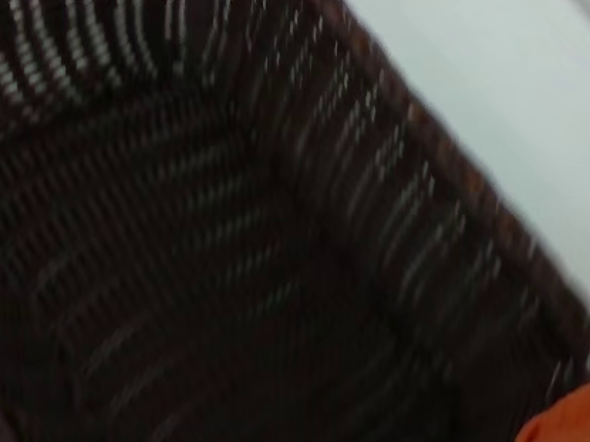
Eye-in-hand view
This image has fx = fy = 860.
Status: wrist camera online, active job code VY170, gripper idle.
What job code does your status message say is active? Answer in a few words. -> VY170
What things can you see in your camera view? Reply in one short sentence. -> I can see a dark woven basket, a pale surface and part of something orange.
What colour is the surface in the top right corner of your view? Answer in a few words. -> Pale, whitish grey
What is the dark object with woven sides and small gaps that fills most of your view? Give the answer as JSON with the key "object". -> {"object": "basket"}
Depth of the spot at (285, 284) from the viewer? -> about 0.404 m
